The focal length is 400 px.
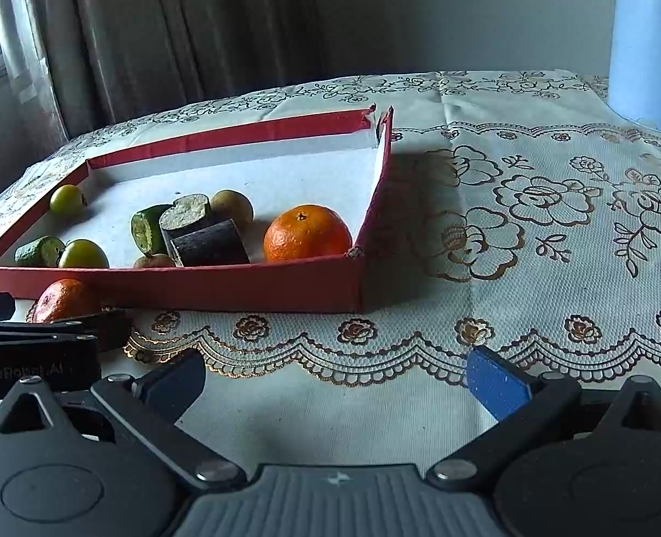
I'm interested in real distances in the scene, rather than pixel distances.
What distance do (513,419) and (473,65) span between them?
1096mm

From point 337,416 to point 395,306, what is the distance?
0.204 feet

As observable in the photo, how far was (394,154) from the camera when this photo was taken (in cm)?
31.7

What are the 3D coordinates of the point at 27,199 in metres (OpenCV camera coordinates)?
(-0.420, -0.090, 0.442)

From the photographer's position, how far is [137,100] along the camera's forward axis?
0.763 metres

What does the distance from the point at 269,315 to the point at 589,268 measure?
0.551 ft

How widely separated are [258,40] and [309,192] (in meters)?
1.005

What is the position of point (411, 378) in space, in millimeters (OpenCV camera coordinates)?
(32, 44, 156)

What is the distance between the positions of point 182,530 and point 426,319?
0.492ft

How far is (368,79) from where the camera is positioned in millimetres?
529

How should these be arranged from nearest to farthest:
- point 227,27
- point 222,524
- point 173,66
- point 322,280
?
point 222,524
point 322,280
point 173,66
point 227,27

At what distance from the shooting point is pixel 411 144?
33.0 centimetres

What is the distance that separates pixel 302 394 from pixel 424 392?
0.049m

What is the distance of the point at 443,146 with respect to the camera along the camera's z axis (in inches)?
12.54

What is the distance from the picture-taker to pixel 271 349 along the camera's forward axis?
182 mm

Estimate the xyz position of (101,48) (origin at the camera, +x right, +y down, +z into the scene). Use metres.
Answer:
(-0.466, -0.440, 0.637)

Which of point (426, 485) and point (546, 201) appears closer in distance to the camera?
point (426, 485)

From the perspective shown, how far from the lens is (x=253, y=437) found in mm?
147

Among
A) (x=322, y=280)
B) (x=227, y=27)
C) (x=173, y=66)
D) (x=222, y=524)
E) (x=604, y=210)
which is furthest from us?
(x=227, y=27)

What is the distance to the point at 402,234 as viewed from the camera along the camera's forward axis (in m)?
0.231

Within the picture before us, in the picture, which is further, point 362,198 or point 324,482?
point 362,198

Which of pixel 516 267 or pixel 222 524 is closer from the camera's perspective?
pixel 222 524

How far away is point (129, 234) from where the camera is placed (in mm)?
286
